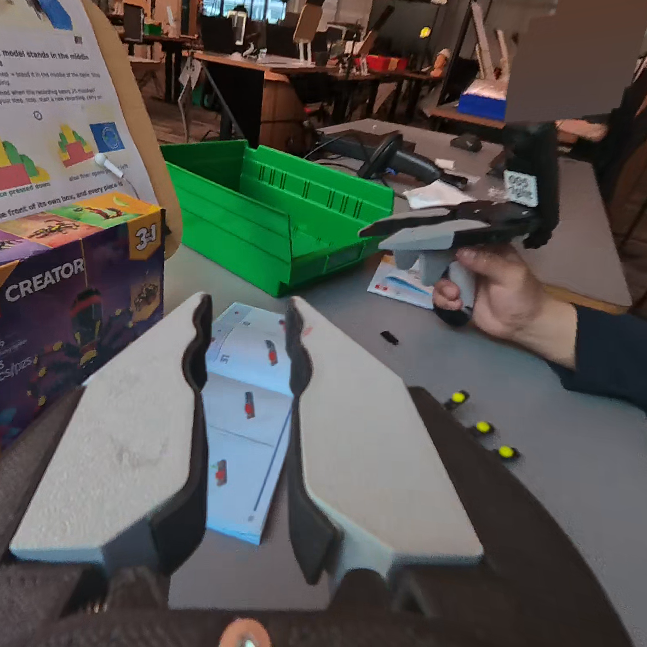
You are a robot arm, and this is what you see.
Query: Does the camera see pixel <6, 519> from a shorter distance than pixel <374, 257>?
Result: Yes.
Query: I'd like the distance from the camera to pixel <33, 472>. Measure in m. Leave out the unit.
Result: 0.066
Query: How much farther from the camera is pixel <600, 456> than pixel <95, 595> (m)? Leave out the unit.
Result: 0.338
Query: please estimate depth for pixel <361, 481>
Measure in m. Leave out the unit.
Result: 0.075
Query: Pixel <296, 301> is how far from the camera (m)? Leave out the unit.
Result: 0.127
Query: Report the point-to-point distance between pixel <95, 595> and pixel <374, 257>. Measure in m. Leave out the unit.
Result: 0.631
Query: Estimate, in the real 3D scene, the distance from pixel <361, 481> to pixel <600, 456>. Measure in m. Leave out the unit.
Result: 0.391
